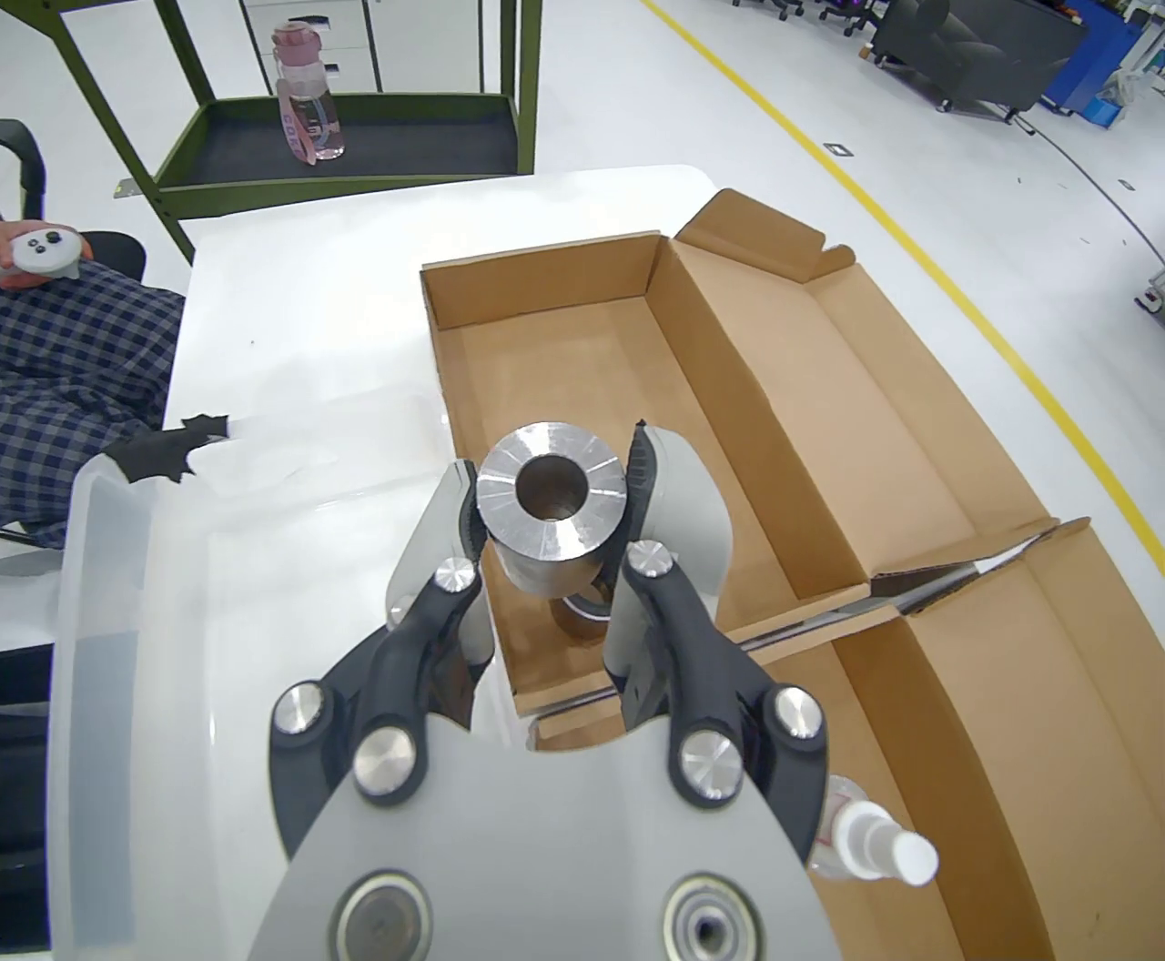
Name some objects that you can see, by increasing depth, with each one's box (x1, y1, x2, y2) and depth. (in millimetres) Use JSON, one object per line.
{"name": "clear spray bottle", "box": [809, 774, 938, 886], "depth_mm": 141}
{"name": "clear plastic bin", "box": [48, 390, 453, 961], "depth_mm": 273}
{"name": "brown cardboard box", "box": [422, 191, 1054, 713], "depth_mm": 292}
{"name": "pink water bottle", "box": [272, 21, 344, 164], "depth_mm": 754}
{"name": "green utility cart", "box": [0, 0, 542, 259], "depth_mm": 800}
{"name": "white drawer cabinet", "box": [260, 47, 377, 93], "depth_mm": 1416}

